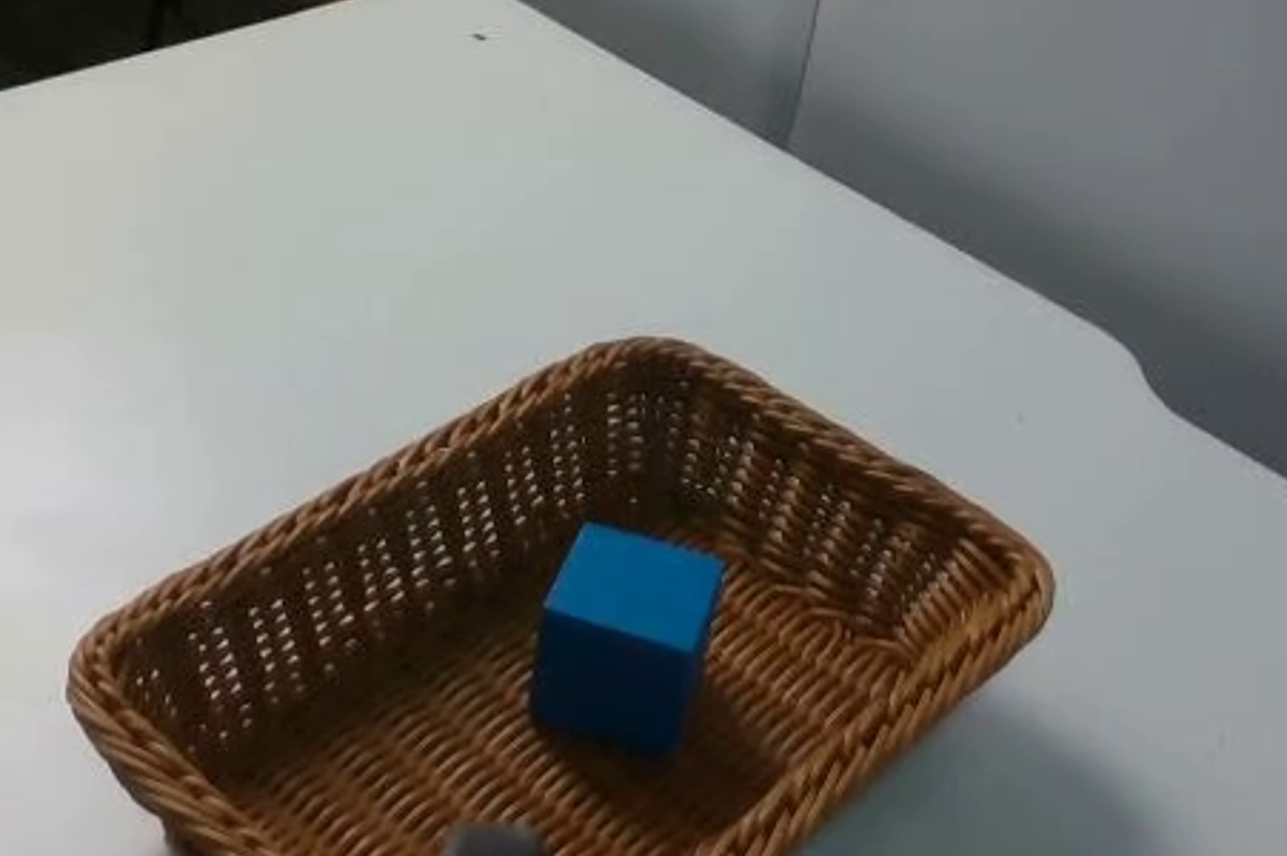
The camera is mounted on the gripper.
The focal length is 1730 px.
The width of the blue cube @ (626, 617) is 2.0 inches.
